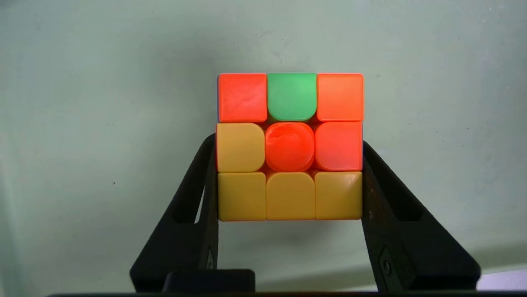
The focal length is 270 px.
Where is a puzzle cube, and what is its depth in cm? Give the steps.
Pixel: (290, 147)
Edge pixels: (265, 147), (314, 147)
Size in pixels = 314 - 265 = 49 px
True size ≈ 2.0 cm
Depth = focal length × true size / size in pixels = 270 × 2.0 / 49 = 11.0 cm
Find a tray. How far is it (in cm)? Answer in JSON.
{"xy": [102, 124], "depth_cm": 17.6}
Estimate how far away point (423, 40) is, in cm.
14.5
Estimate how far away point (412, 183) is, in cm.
14.7
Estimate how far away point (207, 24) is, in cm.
16.4
